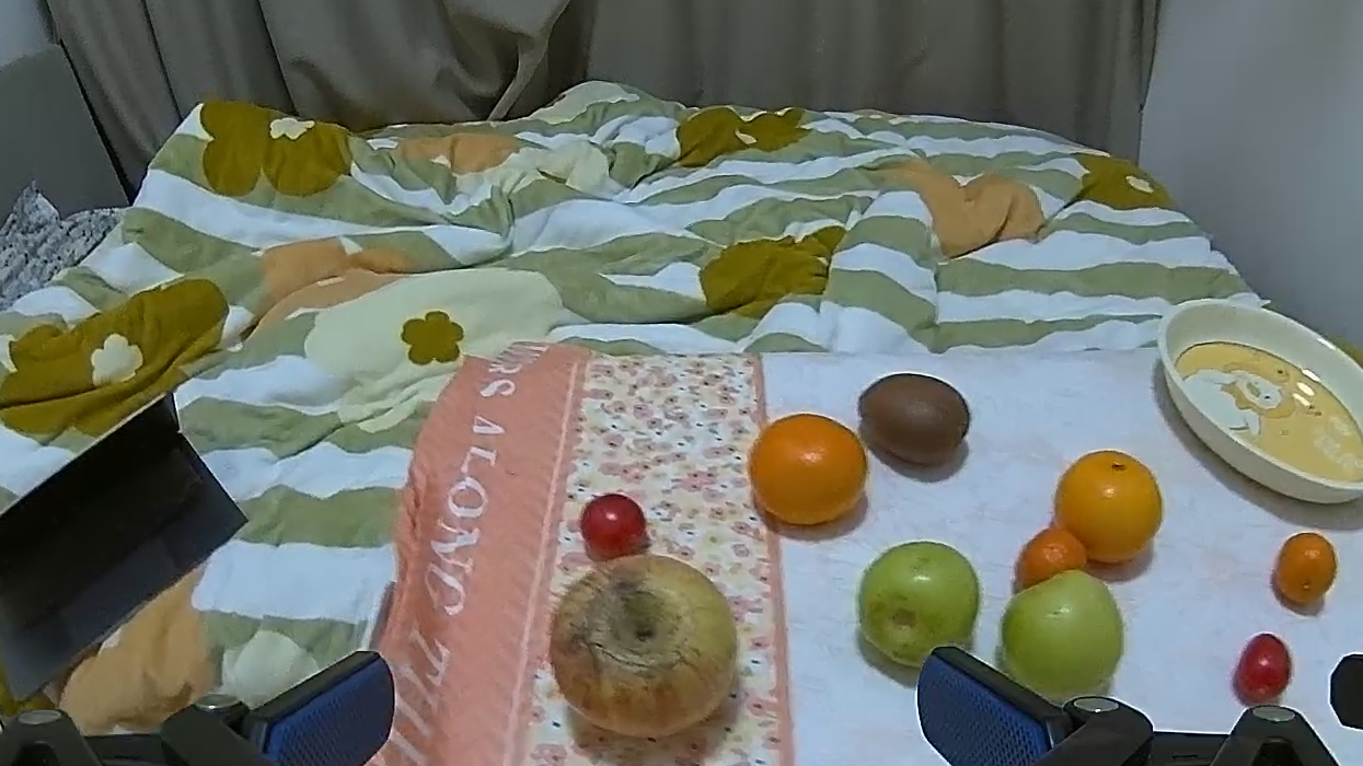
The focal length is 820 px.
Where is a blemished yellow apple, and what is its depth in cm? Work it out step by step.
Pixel: (643, 647)
Edges: (552, 670), (735, 625)
Apparent size = √((735 − 552)² + (670 − 625)²) = 188 px
Actual size ≈ 7.0 cm
Depth = focal length × actual size / apparent size = 820 × 7.0 / 188 = 30.5 cm
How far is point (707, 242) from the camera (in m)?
0.969
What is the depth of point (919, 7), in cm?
131.3
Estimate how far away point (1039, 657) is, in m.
0.298
